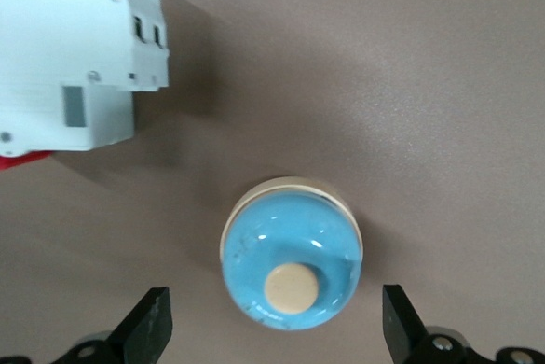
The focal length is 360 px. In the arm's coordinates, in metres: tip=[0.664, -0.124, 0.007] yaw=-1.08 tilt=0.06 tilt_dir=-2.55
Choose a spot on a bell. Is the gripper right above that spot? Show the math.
Bell: pixel (291, 266)
Going straight down, the gripper lands at: (276, 292)
Gap right in the image ≈ 0.007 m
Gap up in the image ≈ 0.026 m
Image right, in the arm's axes = (cos(yaw), sin(yaw)) = (cos(-1.08), sin(-1.08)) = (0.471, -0.882)
Image up, in the arm's axes = (-sin(yaw), cos(yaw)) = (0.882, 0.471)
Move = gap right × image right + gap up × image up = 0.007 × (0.471, -0.882) + 0.026 × (0.882, 0.471) = (0.026, 0.006) m
Goal = tip + move = (0.664, -0.124) + (0.026, 0.006) = (0.690, -0.118) m
Length of the move = √(0.026² + 0.006²) = 0.027 m
Lined up (within 0.02 m)? 0.027 ≥ 0.02, so no
